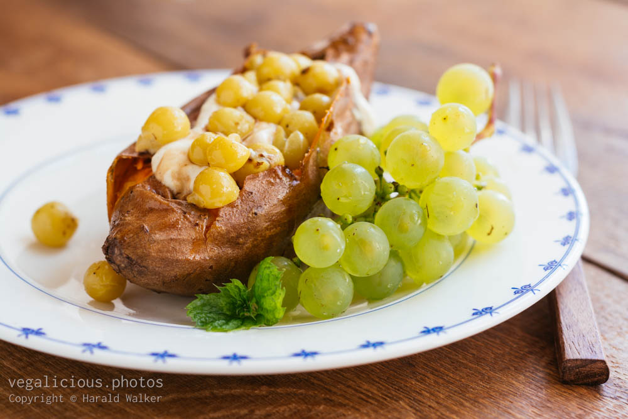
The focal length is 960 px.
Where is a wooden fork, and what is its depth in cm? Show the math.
Pixel: (573, 288)
Edges: (535, 87), (586, 383)
Span in pixels = sqrt((586 - 535)**2 + (383 - 87)**2) = 300 px
Actual span ~ 11.2 cm
Depth = focal length * actual span / span in pixels = 960 * 11.2 / 300 = 35.8 cm
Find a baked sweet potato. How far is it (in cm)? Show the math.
Pixel: (238, 225)
Edges: (125, 276), (377, 46)
Span in pixels = sqrt((377 - 125)**2 + (276 - 46)**2) = 341 px
Actual span ~ 12.3 cm
Depth = focal length * actual span / span in pixels = 960 * 12.3 / 341 = 34.6 cm
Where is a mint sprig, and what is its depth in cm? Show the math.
Pixel: (242, 303)
Edges: (193, 319), (283, 288)
Span in pixels = sqrt((283 - 193)**2 + (319 - 288)**2) = 95 px
Actual span ~ 3.2 cm
Depth = focal length * actual span / span in pixels = 960 * 3.2 / 95 = 32.3 cm
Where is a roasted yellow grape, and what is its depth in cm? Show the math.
Pixel: (213, 188)
Edges: (188, 195), (235, 183)
Span in pixels = sqrt((235 - 188)**2 + (195 - 183)**2) = 49 px
Actual span ~ 1.7 cm
Depth = focal length * actual span / span in pixels = 960 * 1.7 / 49 = 33.3 cm
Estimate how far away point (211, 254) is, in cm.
33.8
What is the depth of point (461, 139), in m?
0.36
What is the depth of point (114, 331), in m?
0.32
